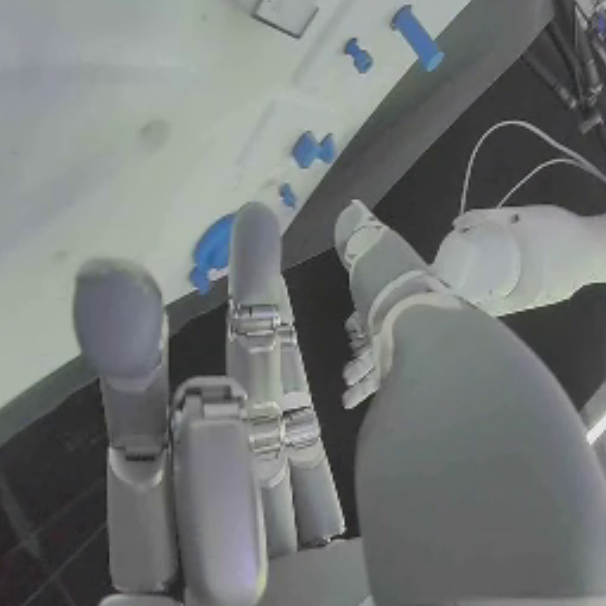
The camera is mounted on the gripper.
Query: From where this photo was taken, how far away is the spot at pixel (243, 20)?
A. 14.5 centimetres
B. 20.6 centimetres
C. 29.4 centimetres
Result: A
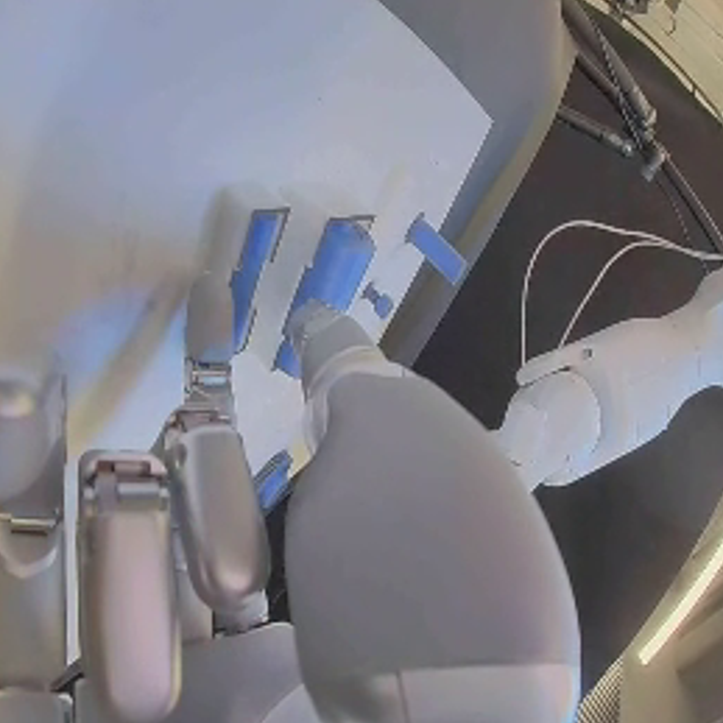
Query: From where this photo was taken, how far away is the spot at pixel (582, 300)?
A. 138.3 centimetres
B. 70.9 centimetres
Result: B
